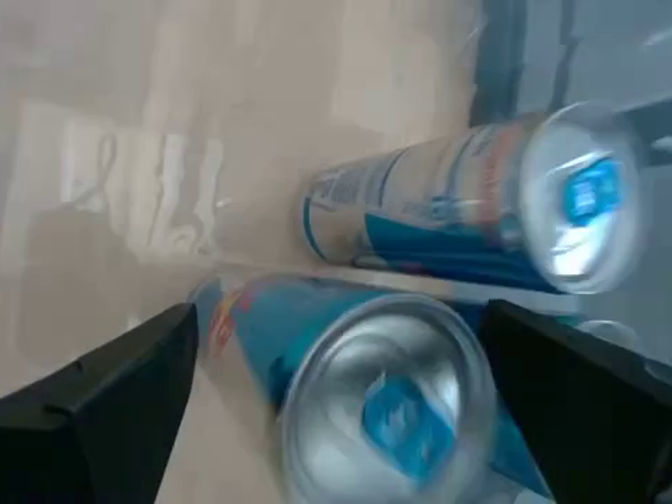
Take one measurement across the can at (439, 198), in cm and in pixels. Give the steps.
Real size ≈ 13.8 cm
Edge pixels: (301, 198), (639, 198)
Size in pixels = 639 - 301 = 338 px
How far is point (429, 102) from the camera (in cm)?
27.7
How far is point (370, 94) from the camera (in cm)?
25.9
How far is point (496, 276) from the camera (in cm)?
13.2
